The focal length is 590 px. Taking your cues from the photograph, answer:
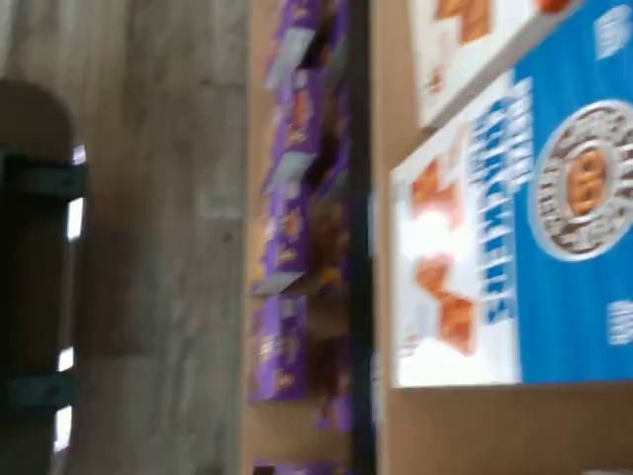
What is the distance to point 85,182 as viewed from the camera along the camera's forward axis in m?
0.711

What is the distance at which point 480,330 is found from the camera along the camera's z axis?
0.890 feet

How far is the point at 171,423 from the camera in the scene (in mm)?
1002

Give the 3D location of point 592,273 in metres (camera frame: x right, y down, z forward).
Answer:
(0.092, 0.009, 0.206)

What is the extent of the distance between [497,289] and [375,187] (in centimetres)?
16.1

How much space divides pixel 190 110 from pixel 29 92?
42.7cm

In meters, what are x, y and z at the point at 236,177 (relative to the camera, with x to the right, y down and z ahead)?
(-0.168, -0.135, 1.136)

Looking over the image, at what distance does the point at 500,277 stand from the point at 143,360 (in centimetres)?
86.4

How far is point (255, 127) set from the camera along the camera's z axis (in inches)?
42.96

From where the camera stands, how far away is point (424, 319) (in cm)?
32.8

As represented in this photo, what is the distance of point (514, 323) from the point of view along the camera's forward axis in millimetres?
246

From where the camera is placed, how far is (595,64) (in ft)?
0.727

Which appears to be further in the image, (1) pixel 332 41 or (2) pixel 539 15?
(1) pixel 332 41

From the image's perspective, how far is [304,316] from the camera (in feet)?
2.709

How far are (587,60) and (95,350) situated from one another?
94.0 cm

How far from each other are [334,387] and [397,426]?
0.553m

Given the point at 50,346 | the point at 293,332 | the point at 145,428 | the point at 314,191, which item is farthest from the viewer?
the point at 314,191

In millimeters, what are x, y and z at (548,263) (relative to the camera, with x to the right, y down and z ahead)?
(86, 6, 229)

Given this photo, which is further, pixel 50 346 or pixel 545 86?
pixel 50 346

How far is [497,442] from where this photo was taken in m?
0.372

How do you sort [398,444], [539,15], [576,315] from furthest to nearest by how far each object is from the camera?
[398,444] → [539,15] → [576,315]

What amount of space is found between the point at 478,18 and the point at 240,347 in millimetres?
770
